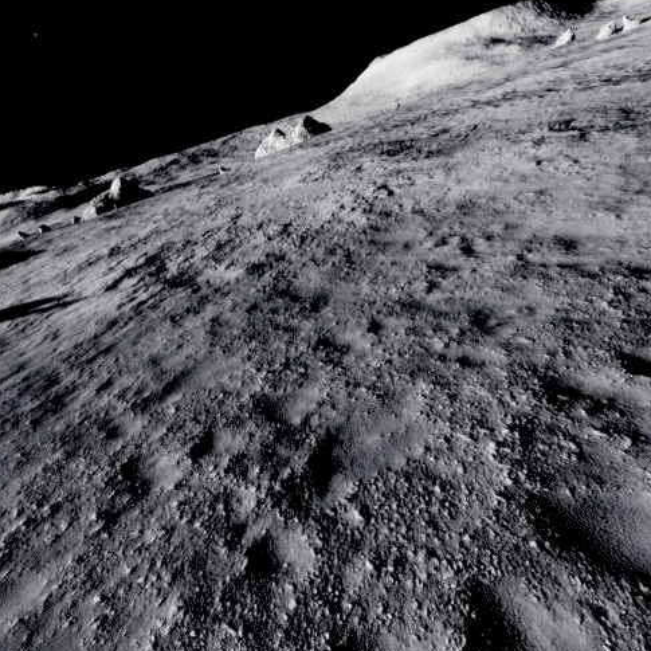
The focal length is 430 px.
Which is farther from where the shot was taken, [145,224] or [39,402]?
[145,224]

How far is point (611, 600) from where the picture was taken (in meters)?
3.26

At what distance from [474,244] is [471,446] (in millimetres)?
7930

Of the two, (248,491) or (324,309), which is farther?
(324,309)

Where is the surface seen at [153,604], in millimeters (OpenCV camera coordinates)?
(-1576, 2545, 3797)

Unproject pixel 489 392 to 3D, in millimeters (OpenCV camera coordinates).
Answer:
(2124, 881, 5868)

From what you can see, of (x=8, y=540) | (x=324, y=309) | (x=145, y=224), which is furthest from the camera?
(x=145, y=224)

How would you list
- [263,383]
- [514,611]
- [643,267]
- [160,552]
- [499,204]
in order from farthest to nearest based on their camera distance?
[499,204] → [643,267] → [263,383] → [160,552] → [514,611]

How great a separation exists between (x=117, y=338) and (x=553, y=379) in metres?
10.6

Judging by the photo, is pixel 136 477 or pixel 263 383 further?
pixel 263 383

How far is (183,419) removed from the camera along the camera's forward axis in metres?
6.85

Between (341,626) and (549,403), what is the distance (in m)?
3.56

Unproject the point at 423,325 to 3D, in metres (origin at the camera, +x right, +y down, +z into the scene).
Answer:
(1.79, 0.00, 8.22)

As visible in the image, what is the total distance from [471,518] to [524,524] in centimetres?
43

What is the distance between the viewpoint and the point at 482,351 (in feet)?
22.7

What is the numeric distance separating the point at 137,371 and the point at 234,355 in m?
2.32

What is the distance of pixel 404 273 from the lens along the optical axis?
11164mm

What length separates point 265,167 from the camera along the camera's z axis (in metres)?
61.4

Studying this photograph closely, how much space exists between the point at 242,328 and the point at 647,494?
7.98 meters

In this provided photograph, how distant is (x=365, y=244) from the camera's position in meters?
14.4

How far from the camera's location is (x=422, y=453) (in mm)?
5034

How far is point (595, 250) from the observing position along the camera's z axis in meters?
9.55

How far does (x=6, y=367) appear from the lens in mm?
11695
